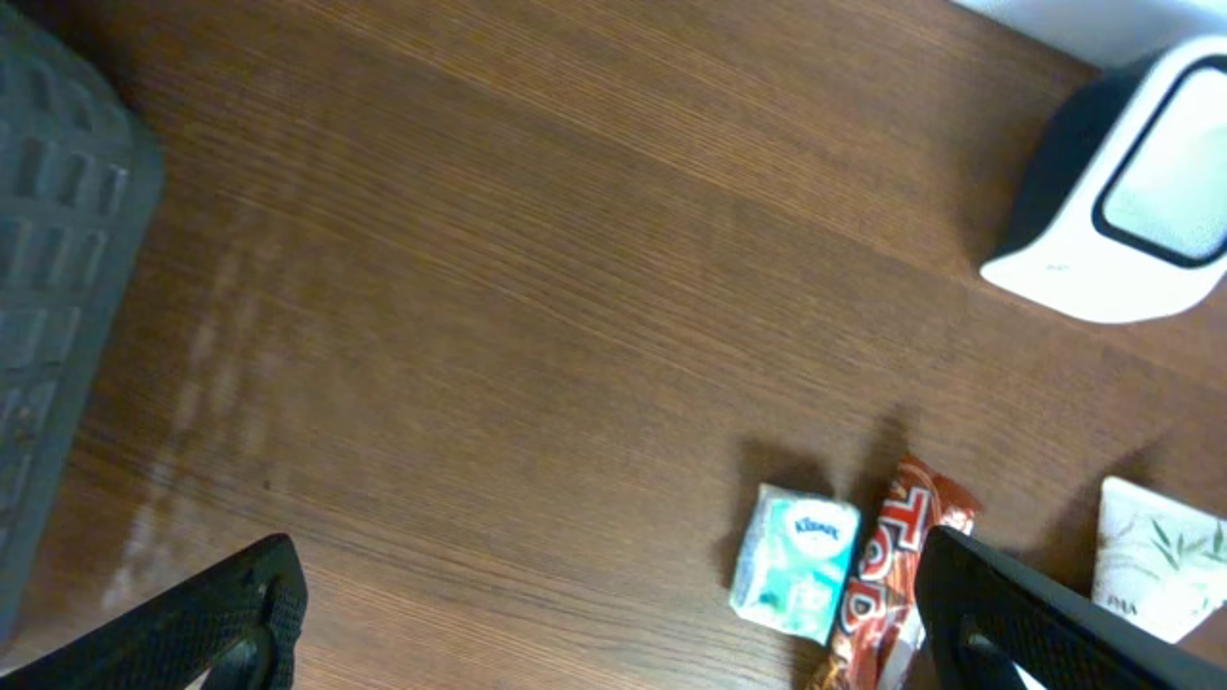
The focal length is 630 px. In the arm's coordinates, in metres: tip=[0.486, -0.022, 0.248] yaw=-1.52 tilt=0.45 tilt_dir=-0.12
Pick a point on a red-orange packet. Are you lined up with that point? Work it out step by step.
Red-orange packet: pixel (879, 633)
Going straight down, the gripper lands at: (577, 399)
Error right in the image: about 0.164 m
Error up in the image: about -0.125 m
Image right, in the arm's axes = (cos(yaw), sin(yaw)) = (cos(-1.52), sin(-1.52)) = (0.051, -0.999)
Image up, in the arm's axes = (-sin(yaw), cos(yaw)) = (0.999, 0.051)
Move = error right * image right + error up * image up = 0.164 * (0.051, -0.999) + (-0.125) * (0.999, 0.051) = (-0.117, -0.170) m
New position = tip + move = (0.486, -0.022) + (-0.117, -0.170) = (0.369, -0.192) m
Length of the move = sqrt((-0.117)^2 + (-0.170)^2) = 0.206 m
Lined up (within 0.02 m)? 0.206 >= 0.02, so no
